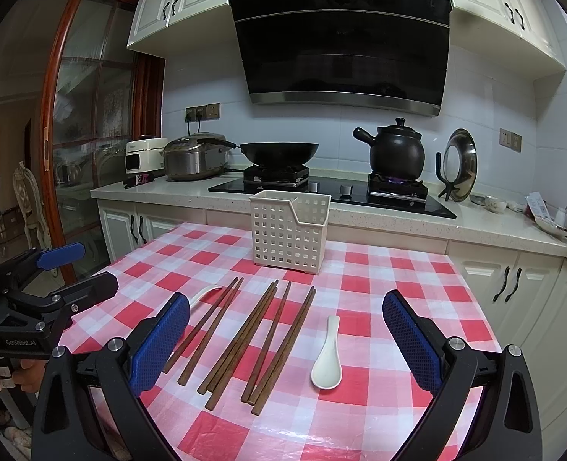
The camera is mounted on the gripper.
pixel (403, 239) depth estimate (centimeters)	56
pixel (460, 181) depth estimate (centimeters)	73
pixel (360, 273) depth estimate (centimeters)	47
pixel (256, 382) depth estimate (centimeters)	23
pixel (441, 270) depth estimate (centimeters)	47
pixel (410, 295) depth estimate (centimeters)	39
